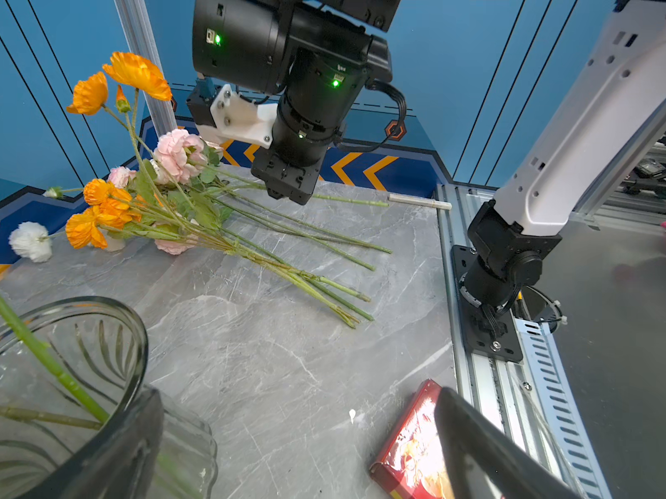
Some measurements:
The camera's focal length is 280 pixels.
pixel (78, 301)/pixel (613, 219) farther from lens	pixel (613, 219)
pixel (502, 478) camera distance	73 mm
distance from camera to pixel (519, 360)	402 mm
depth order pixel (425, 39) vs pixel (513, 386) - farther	pixel (425, 39)
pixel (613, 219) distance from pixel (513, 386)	505 mm
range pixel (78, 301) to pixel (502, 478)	212 mm
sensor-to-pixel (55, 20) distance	434 mm
